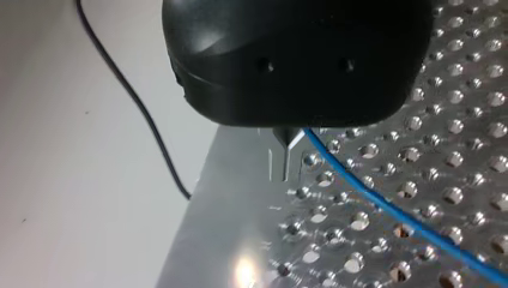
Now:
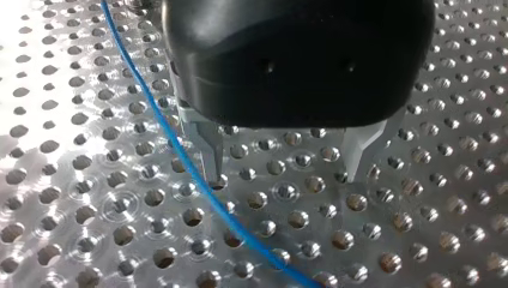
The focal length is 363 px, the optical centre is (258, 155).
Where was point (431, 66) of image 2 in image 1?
out of view
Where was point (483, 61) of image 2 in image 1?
out of view
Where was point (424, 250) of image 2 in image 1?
out of view
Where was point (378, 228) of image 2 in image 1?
out of view
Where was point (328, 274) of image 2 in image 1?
out of view
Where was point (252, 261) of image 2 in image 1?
out of view
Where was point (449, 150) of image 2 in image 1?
out of view
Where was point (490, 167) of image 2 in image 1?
out of view
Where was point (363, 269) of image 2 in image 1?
out of view
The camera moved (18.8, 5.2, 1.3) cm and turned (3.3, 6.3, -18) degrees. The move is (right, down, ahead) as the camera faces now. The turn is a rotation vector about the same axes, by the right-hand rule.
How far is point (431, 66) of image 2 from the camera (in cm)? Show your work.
In image 1: out of view, so can't triangulate
Estimated depth: about 22.3 cm
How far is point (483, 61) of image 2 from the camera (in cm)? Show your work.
In image 1: out of view, so can't triangulate
Estimated depth: about 22.6 cm
